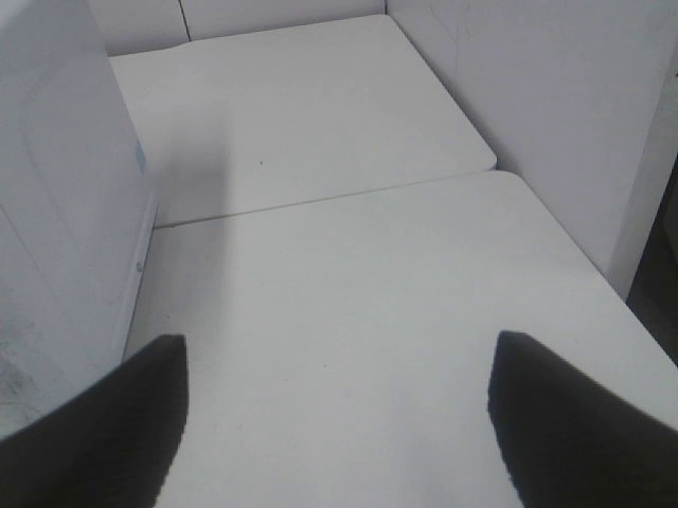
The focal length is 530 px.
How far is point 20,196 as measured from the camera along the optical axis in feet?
0.998

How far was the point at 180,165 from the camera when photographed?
0.675 metres

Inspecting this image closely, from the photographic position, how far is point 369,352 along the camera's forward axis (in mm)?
423

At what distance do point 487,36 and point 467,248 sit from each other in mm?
259

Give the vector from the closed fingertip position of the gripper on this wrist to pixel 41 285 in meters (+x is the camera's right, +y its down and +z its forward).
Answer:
(-0.174, -0.001, 0.192)

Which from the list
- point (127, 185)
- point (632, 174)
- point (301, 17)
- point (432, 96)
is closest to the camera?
point (632, 174)

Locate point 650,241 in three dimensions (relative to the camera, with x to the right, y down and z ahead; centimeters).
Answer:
(25.6, 0.6, 43.9)

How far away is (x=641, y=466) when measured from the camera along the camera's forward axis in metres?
0.069

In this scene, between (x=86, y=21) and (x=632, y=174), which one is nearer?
(x=632, y=174)

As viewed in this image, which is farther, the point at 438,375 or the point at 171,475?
the point at 438,375

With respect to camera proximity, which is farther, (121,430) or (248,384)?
(248,384)

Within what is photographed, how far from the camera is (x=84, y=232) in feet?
1.260

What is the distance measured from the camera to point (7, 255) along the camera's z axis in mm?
283

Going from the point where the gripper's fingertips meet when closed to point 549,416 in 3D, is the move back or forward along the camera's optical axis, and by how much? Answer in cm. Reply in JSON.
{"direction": "back", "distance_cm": 2.6}

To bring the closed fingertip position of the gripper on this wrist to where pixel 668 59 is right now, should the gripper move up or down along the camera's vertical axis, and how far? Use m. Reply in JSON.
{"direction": "up", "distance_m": 0.143}

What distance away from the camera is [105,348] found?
0.391 meters

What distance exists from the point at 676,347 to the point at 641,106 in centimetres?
22.4

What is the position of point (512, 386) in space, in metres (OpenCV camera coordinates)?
(0.035, 0.031, 0.109)

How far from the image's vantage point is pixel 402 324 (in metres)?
0.444

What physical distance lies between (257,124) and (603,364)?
53.2 cm

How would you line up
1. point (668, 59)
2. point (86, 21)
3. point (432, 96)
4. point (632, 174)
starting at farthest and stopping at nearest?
point (432, 96) → point (86, 21) → point (632, 174) → point (668, 59)

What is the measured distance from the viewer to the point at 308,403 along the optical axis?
1.284 ft

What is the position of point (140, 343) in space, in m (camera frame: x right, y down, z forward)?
(-0.167, 0.092, 0.448)

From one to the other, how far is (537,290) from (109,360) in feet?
1.155

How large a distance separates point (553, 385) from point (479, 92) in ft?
2.020

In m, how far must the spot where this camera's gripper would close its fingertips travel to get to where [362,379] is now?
0.296
